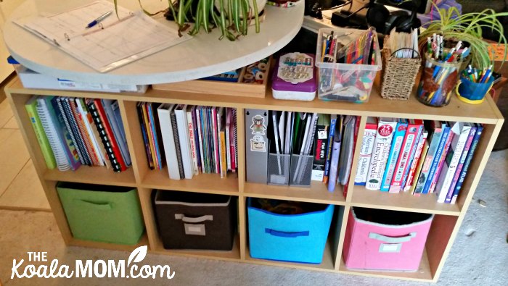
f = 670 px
1. Distance from the textbook @ (x=467, y=162) to the basket of pens @ (x=347, y=64) in m?
About 0.47 metres.
2. The brown fabric storage bin @ (x=196, y=220) or the basket of pens @ (x=347, y=64): which one is nearer the camera?
Pretty sure it's the basket of pens.
3. Distance of the brown fabric storage bin @ (x=196, y=220) relative to the pink fabric storage bin @ (x=385, y=239) in m?
Straight line: 0.60 metres.
